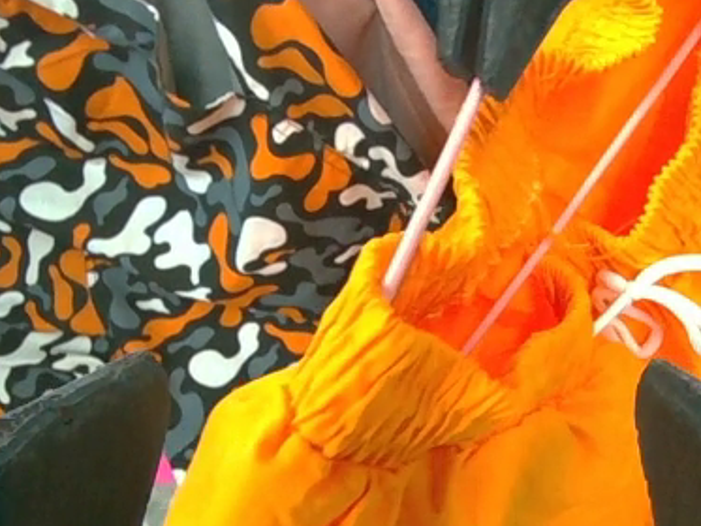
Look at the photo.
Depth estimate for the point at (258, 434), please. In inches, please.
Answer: Close to 8.1 inches.
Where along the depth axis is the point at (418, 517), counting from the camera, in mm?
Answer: The depth is 234 millimeters.
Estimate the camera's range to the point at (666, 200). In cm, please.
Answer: The point at (666, 200) sits about 27.2 centimeters away.
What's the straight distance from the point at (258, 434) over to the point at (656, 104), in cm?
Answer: approx 18.0 centimeters
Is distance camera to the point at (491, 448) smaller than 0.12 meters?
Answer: No.
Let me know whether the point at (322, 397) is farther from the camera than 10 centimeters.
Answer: Yes.
